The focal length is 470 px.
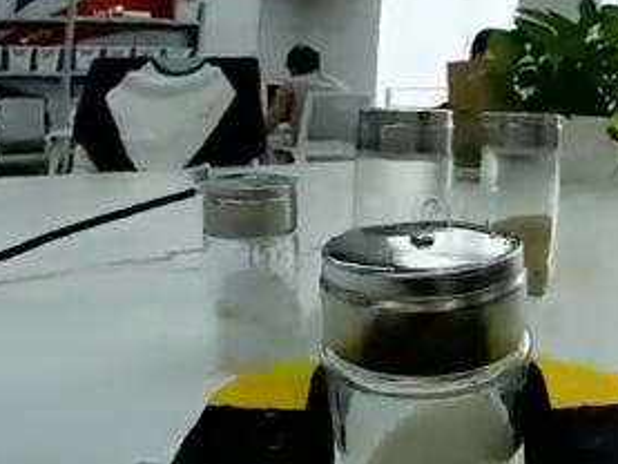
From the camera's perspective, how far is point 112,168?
38.48 inches

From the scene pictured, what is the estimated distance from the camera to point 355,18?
4.307m

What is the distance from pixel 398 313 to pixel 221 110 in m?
1.006

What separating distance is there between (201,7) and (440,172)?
4892 millimetres

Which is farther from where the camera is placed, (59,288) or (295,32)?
(295,32)

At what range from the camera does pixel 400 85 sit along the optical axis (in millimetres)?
3846

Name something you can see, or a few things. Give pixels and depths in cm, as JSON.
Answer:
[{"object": "potted plant", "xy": [596, 70], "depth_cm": 67.0}]

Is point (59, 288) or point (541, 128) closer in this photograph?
point (541, 128)

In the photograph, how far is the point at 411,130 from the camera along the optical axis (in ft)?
0.716

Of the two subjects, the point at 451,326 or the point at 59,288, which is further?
the point at 59,288

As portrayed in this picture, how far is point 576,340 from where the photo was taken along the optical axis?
219 millimetres

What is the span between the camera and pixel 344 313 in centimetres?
8.8

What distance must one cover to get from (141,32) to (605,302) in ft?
16.240

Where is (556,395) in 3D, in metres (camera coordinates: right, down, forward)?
(0.047, 0.035, 0.080)

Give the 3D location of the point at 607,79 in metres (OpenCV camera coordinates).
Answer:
(0.518, -0.262, 0.669)

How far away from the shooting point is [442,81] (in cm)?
334.5

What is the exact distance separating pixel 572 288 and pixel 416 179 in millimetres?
161

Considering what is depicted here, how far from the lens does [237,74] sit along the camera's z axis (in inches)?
40.90
